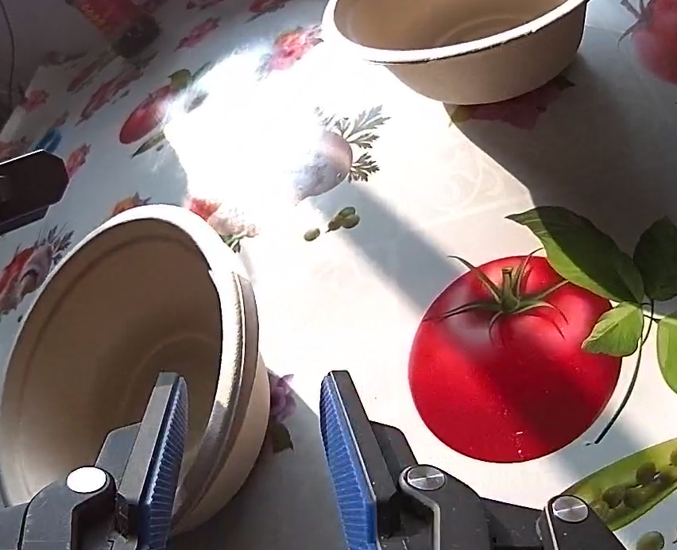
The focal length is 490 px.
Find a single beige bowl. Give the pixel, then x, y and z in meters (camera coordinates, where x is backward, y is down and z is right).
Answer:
(471, 6), at (-0.222, -0.137, 0.075)

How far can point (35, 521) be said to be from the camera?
59 millimetres

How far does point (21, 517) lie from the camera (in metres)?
0.063

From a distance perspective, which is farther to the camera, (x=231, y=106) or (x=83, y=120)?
(x=83, y=120)

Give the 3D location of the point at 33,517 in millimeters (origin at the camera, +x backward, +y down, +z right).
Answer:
(-60, 40, -46)

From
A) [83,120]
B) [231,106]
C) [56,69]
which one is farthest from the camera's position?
[56,69]

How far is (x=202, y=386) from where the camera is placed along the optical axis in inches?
7.23

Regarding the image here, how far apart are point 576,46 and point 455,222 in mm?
90

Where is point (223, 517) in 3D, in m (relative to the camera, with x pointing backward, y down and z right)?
(-0.156, 0.087, -0.038)

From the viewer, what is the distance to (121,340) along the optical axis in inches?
7.60

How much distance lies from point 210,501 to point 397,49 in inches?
8.17

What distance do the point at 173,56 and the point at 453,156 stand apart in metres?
0.360

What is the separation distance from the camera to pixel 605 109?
6.66 inches

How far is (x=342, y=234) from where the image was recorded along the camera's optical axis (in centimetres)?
20.2

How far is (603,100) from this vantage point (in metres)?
0.171

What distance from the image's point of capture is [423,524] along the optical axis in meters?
0.076

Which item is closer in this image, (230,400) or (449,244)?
(230,400)

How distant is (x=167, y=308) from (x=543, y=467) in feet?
0.495
